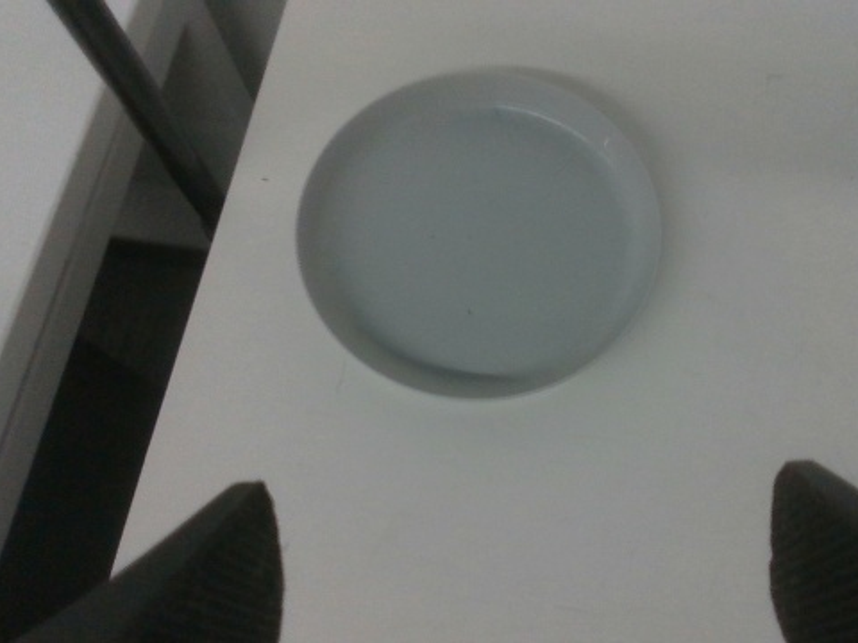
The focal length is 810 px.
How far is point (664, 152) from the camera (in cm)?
43.9
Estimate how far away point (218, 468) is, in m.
0.381
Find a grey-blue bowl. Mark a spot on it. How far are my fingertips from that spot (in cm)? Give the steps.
Where the fingertips would meet: at (541, 520), depth ≈ 11.9 cm
Grey-blue bowl: at (479, 233), depth ≈ 42.0 cm
Ahead = object depth - fingertip depth = 42.0 - 11.9 = 30.1 cm
Right of the fingertips ≈ -2.3 cm
Down from the fingertips ≈ -7.7 cm
Total distance = √(ahead² + right² + down²) = √(30.1² + (-2.3)² + (-7.7)²) = 31.2 cm
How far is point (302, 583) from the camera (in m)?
0.363
